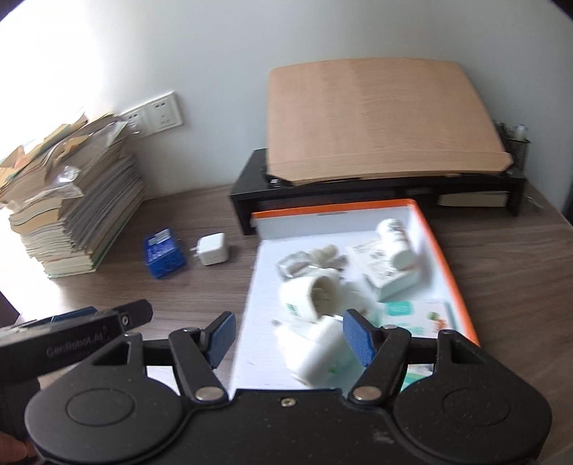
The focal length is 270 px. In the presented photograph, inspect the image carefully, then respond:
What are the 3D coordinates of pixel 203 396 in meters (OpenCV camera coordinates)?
(-0.020, 0.038, 0.052)

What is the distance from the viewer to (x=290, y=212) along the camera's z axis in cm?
37.7

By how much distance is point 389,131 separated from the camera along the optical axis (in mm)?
363

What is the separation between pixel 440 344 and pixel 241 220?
366 millimetres

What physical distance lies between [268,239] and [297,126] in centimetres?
18.3

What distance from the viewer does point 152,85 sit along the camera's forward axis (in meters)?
0.49

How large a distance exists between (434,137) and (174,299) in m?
0.45

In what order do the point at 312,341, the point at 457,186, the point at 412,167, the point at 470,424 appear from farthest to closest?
the point at 457,186 > the point at 412,167 > the point at 312,341 > the point at 470,424

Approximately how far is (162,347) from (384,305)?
211 mm

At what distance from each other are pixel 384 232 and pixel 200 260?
0.27 m

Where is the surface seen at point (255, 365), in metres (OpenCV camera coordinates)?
(-0.032, 0.132, 0.246)

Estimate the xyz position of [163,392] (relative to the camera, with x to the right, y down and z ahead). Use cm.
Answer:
(-2.9, 3.7, 5.0)

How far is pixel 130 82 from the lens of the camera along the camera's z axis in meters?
0.48

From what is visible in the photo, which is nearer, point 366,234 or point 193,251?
point 366,234

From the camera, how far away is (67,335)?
0.09m

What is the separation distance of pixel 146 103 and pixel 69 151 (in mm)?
226

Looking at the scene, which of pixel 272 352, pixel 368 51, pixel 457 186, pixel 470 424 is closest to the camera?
pixel 470 424

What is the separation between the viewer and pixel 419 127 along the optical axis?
1.167 feet

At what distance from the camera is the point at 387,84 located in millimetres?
392

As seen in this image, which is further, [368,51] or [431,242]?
[368,51]

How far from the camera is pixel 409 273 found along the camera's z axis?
27.1cm

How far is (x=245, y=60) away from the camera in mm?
451

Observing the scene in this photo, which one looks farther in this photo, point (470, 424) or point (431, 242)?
point (431, 242)
